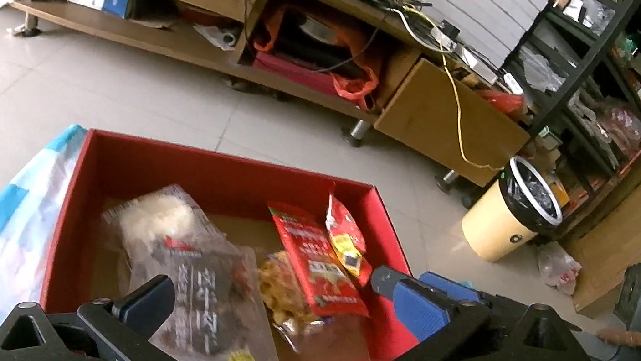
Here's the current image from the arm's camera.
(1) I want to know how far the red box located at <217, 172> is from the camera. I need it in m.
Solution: 0.298 metres
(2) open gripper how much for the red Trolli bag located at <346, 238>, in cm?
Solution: 2.9 centimetres
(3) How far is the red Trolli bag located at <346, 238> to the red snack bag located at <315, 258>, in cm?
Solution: 3.7 centimetres
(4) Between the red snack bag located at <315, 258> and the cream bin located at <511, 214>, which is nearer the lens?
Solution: The red snack bag
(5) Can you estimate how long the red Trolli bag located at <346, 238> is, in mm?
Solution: 86 millimetres
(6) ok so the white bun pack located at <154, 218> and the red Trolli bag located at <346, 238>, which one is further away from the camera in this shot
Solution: The red Trolli bag
